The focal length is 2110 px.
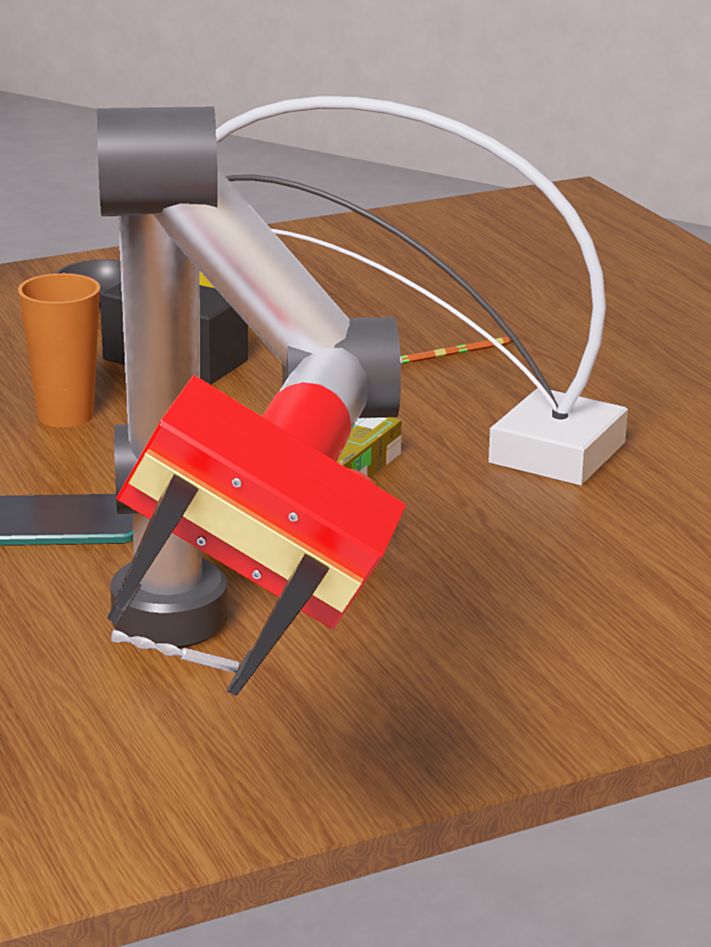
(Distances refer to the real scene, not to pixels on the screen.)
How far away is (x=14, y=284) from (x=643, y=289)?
611 mm

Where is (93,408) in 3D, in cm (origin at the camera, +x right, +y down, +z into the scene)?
(-22.0, -5.5, 177.2)

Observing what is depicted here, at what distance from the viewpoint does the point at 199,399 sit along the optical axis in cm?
111.7

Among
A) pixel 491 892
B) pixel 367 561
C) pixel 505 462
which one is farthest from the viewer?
pixel 491 892

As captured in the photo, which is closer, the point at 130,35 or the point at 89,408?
the point at 89,408

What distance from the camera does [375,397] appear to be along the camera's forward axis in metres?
1.25

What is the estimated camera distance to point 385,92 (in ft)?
15.83

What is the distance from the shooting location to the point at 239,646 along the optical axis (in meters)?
1.45

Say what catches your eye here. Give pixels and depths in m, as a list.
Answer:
- pencil (453, 350): 1.902 m

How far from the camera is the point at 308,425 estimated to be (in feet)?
3.80

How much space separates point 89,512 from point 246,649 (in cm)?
22.3

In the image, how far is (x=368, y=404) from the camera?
4.115 feet

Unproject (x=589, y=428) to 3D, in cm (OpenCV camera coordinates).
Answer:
(18.7, -3.6, 169.0)

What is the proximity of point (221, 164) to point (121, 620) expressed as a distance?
11.597ft

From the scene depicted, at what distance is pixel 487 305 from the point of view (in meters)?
1.70

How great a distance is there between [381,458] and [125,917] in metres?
0.58

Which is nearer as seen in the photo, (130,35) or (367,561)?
(367,561)

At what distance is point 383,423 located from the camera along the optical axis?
1700mm
